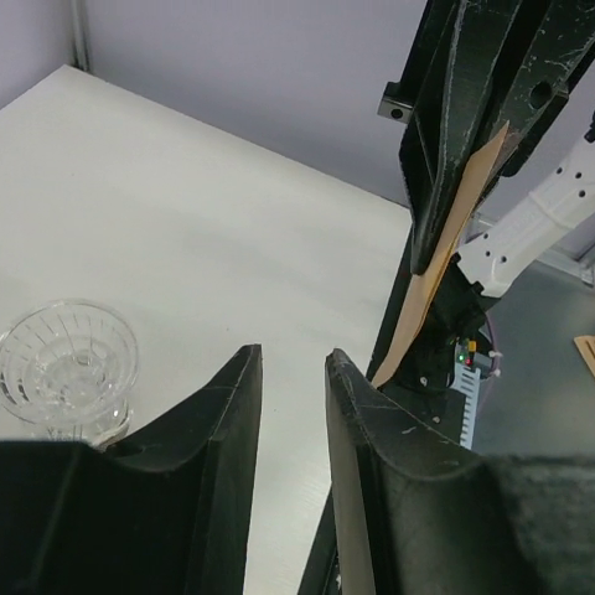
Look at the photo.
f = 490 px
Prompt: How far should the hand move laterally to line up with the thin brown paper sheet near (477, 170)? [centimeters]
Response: About 7.3 cm to the right.

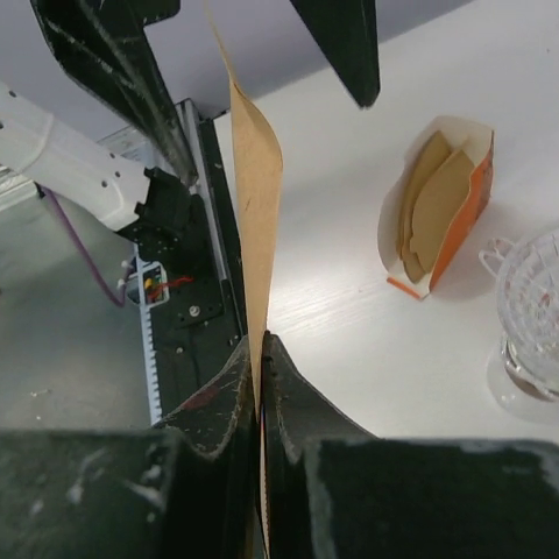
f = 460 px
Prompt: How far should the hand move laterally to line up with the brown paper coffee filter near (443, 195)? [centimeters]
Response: About 17.4 cm to the right.

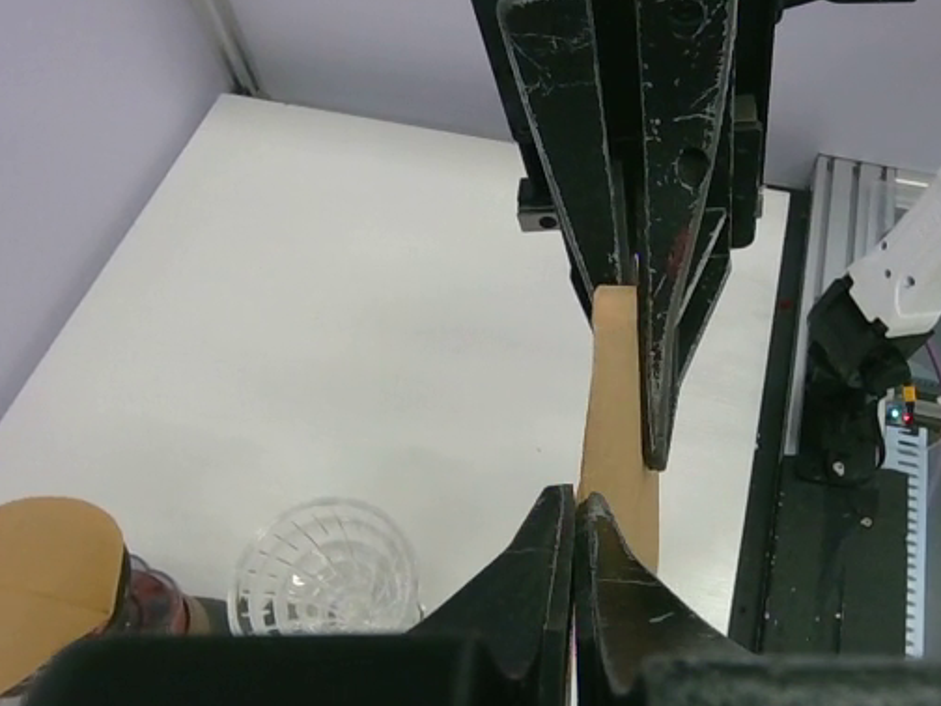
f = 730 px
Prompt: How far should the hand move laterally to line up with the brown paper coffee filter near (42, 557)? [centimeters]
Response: About 29.0 cm to the left.

